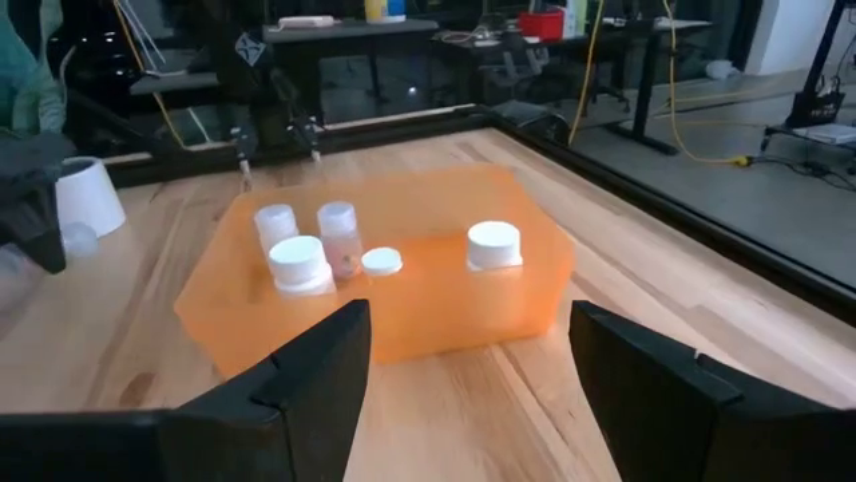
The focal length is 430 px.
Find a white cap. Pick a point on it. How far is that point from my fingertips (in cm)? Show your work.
Where the fingertips would meet: pixel (477, 316), depth ≈ 10.9 cm
White cap: pixel (381, 260), depth ≈ 28.8 cm
Ahead = object depth - fingertip depth = 28.8 - 10.9 = 17.9 cm
Right of the fingertips ≈ -4.6 cm
Down from the fingertips ≈ -0.7 cm
Straight-line distance = sqrt(ahead^2 + right^2 + down^2) = sqrt(17.9^2 + (-4.6)^2 + (-0.7)^2) = 18.5 cm
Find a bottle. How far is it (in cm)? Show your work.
Position in the image: (337, 213)
Opposite edges: (334, 203), (348, 277)
Size in the image = sqrt((348 - 334)^2 + (277 - 203)^2) = 75 px
True size ≈ 6.4 cm
Depth = focal length * true size / size in the image = 430 * 6.4 / 75 = 36.7 cm
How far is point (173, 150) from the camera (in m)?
0.676
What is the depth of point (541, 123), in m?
0.693
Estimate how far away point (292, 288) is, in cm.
28.8
